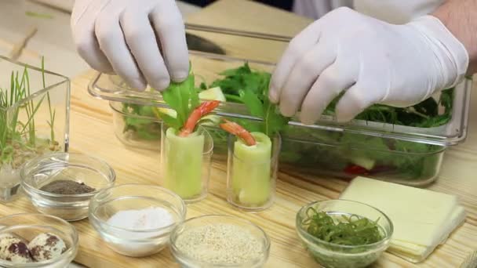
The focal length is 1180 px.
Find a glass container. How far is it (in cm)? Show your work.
Pixel: (65, 172)
Edge pixels: (22, 186), (115, 177)
Apparent span = sqrt((115 - 22)^2 + (186 - 177)^2) = 93 px
Real span: about 7.2 cm
Depth = focal length * real span / apparent span = 1180 * 7.2 / 93 = 91.4 cm
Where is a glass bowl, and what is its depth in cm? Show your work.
Pixel: (132, 202)
Edge pixels: (89, 219), (185, 215)
Apparent span = sqrt((185 - 89)^2 + (219 - 215)^2) = 96 px
Real span: about 7.1 cm
Depth = focal length * real span / apparent span = 1180 * 7.1 / 96 = 87.3 cm
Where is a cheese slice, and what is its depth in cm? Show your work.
Pixel: (410, 215)
Edge pixels: (349, 185), (448, 233)
Apparent span = sqrt((448 - 349)^2 + (233 - 185)^2) = 110 px
Real span: about 8.4 cm
Depth = focal length * real span / apparent span = 1180 * 8.4 / 110 = 90.1 cm
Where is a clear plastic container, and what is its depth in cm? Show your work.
Pixel: (302, 139)
Edge pixels: (89, 89), (462, 139)
Apparent span = sqrt((462 - 89)^2 + (139 - 89)^2) = 376 px
Real span: about 30.2 cm
Depth = focal length * real span / apparent span = 1180 * 30.2 / 376 = 94.8 cm
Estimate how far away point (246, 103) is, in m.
0.913
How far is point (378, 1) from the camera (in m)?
1.103
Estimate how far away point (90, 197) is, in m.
0.875
